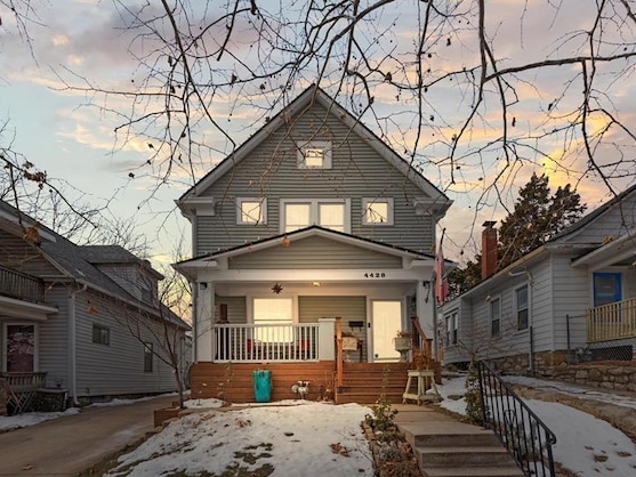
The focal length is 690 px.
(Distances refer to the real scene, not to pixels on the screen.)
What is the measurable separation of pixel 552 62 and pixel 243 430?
7009 mm

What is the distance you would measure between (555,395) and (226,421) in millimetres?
5026

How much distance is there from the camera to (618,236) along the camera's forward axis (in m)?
15.1

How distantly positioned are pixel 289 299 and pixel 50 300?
7536 millimetres

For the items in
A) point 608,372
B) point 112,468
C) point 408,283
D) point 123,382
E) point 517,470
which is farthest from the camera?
point 123,382

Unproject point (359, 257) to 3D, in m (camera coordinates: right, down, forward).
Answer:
(0.95, 0.44, 16.03)

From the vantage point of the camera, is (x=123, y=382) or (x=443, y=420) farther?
(x=123, y=382)

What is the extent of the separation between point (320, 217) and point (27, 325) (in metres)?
9.16

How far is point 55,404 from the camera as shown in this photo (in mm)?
18452

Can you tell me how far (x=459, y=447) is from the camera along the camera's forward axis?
813 centimetres

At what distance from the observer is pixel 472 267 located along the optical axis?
32554 mm

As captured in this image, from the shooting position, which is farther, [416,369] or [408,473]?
[416,369]

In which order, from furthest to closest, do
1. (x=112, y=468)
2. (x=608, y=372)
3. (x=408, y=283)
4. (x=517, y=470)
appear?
(x=408, y=283) → (x=608, y=372) → (x=112, y=468) → (x=517, y=470)

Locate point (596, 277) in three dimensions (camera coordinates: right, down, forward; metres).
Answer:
(6.72, 0.95, 16.73)

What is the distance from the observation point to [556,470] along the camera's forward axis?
300 inches

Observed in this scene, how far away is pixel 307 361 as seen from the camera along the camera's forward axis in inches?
582

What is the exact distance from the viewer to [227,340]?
1636cm

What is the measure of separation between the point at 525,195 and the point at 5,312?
13.9m

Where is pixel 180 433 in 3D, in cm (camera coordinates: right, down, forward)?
(-204, 289, 1031)

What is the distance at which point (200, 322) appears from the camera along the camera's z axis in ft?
50.5

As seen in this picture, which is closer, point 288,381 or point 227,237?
point 288,381

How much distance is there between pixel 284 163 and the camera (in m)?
17.9

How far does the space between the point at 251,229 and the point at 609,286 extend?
8868 millimetres
